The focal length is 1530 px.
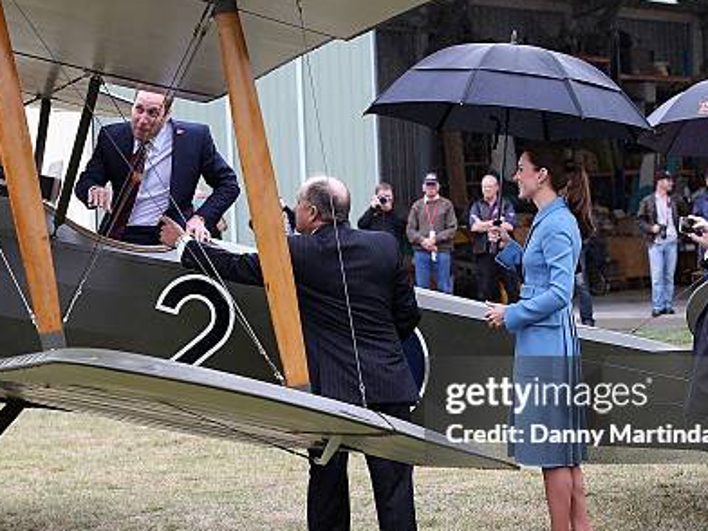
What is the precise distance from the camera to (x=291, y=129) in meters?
20.6

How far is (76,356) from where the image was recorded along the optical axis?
4008 mm

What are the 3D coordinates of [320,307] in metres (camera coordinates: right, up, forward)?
(-0.12, -0.15, 5.58)

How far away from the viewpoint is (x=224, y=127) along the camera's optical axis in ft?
64.3

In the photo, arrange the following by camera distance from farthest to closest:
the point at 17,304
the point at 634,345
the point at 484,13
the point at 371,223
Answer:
the point at 484,13
the point at 371,223
the point at 634,345
the point at 17,304

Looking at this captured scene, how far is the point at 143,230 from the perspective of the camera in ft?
21.0

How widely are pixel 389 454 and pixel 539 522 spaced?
2.50 meters

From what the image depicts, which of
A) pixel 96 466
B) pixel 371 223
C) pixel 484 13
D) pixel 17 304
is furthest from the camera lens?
pixel 484 13

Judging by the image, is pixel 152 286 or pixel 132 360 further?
pixel 152 286

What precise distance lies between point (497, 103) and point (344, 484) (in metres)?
1.78

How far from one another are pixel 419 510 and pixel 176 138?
2.30 m

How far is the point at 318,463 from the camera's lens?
5.03m

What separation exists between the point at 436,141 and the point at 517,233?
370cm

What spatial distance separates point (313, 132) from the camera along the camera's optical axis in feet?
67.5

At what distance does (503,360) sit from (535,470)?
209cm

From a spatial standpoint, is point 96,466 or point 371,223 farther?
point 371,223

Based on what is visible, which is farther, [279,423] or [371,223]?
[371,223]

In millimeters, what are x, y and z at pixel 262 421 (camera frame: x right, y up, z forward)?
(-273, -468, 4569)

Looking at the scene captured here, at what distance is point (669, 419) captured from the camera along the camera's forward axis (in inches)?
281

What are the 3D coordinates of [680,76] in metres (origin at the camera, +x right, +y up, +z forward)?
(6.01, 3.48, 28.33)

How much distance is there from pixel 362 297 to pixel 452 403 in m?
1.30

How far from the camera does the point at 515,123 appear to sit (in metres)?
7.42

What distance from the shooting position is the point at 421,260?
60.7 feet
